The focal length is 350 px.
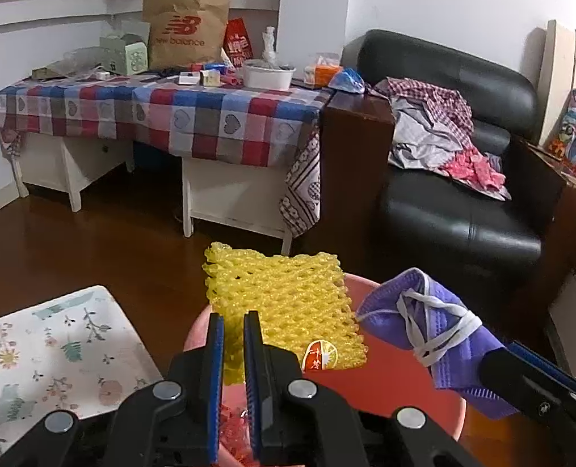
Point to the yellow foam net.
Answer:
(283, 304)

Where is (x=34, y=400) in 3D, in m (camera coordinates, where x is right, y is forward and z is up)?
(-0.193, 0.198, -0.134)

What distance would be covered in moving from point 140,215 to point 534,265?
4.627 feet

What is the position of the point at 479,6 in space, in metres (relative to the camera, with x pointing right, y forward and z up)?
(0.879, 1.111, 0.964)

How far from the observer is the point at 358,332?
0.526 ft

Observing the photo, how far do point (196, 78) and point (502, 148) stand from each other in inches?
44.98

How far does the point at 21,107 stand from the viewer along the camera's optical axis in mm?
998

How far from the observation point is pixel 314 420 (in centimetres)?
7.0

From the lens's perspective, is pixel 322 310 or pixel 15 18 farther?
pixel 15 18

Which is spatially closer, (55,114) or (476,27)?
(55,114)

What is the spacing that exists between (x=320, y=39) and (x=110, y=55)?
0.855 m

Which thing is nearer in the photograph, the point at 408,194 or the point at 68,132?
the point at 408,194

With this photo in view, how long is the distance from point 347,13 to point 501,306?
1216mm

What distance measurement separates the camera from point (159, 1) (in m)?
1.078

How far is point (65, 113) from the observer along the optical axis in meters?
0.988

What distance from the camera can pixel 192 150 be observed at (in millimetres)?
979

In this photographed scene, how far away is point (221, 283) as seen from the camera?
0.131 meters

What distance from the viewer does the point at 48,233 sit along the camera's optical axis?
1.111 meters
